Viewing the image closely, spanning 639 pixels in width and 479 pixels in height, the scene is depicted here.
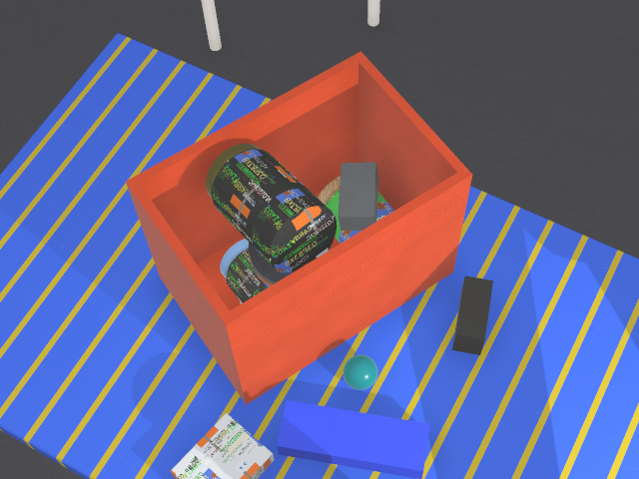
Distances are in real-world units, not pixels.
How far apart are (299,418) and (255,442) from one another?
2.16 inches

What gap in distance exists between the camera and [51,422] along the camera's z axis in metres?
1.16

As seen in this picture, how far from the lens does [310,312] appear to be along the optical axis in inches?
42.01

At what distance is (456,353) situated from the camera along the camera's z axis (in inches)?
46.63

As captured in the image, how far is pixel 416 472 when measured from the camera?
1.09 m

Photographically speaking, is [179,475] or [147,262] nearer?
[179,475]

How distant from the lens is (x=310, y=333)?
3.647 ft

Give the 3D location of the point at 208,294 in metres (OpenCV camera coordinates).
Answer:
(-0.109, 0.054, 0.985)

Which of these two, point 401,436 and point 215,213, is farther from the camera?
point 215,213

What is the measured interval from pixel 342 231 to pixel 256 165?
7.18 inches

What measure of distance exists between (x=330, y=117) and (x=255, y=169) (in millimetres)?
160

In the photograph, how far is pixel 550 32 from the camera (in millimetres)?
2379

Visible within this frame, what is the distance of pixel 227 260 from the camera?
117.9 cm

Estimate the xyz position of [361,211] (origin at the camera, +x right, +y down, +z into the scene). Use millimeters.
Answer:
(48, -32, 1150)

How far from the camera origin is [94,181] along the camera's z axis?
4.315 feet

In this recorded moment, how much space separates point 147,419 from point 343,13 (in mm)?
1496

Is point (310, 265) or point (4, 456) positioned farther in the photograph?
point (4, 456)

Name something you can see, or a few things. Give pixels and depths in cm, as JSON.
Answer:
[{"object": "box", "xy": [225, 454], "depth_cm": 110.6}, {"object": "jar", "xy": [271, 208], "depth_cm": 101.7}]
